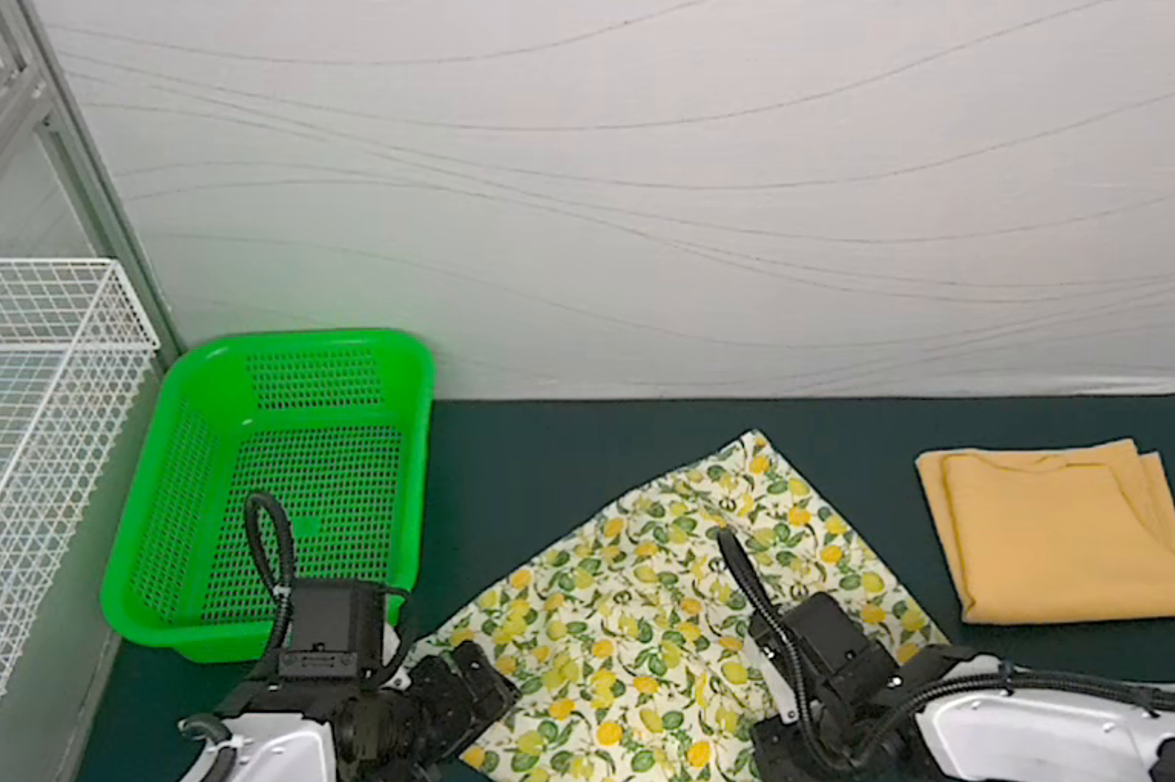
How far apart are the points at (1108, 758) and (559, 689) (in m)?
0.537
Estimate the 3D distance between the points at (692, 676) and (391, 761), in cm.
30.5
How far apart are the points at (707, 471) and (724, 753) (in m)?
0.332
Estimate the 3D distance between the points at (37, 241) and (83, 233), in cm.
7.6
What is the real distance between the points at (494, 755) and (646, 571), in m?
0.228
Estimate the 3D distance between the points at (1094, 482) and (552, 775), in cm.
62.8
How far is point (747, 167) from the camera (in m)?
1.057
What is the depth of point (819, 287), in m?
1.172
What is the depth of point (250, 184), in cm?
104.9
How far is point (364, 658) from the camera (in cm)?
74.1
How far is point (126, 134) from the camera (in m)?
1.017
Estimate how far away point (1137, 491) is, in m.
1.147
